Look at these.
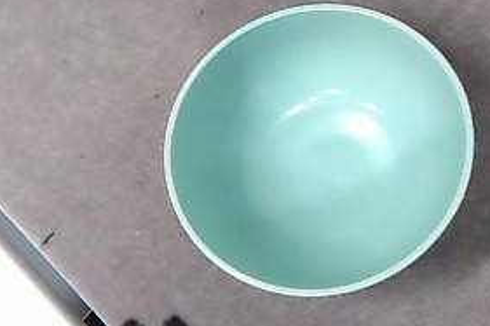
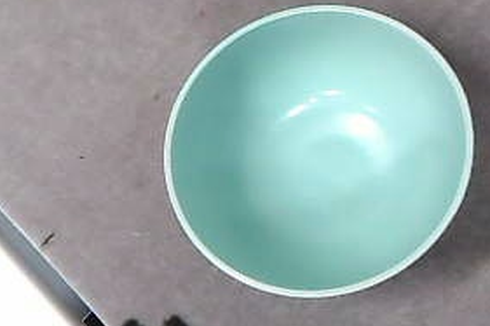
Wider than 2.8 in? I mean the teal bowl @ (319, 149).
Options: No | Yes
Yes
